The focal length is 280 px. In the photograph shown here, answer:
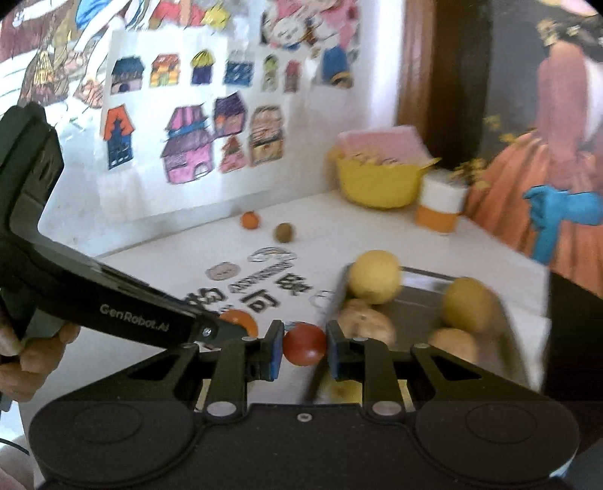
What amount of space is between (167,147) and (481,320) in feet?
1.369

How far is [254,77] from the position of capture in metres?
0.361

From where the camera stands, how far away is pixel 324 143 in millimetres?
544

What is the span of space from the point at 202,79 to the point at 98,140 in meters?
0.159

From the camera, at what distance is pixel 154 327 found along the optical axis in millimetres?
105

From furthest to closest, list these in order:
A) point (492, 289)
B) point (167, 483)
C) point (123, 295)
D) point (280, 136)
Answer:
point (280, 136), point (492, 289), point (123, 295), point (167, 483)

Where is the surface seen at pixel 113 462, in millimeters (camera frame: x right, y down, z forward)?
(-35, 36, 32)

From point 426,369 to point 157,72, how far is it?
39.5 centimetres

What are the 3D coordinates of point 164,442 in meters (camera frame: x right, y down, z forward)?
(-0.027, 0.035, 0.041)

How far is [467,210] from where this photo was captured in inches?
28.40

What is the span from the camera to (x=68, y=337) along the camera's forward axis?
0.103 m

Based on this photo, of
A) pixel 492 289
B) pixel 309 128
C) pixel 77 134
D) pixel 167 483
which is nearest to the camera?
pixel 167 483

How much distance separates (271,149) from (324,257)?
0.217m

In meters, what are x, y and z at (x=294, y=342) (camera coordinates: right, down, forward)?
(-0.005, 0.039, 0.129)

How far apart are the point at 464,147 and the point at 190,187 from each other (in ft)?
2.313

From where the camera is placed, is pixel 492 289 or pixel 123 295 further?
pixel 492 289

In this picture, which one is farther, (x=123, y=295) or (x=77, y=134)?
(x=77, y=134)

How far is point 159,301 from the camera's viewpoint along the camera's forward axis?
0.359ft

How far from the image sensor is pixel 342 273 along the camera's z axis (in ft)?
1.116

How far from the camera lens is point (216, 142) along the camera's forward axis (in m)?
0.365

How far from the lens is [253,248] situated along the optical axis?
37.6cm

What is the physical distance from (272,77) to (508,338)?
485 mm

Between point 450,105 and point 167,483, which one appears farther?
point 450,105
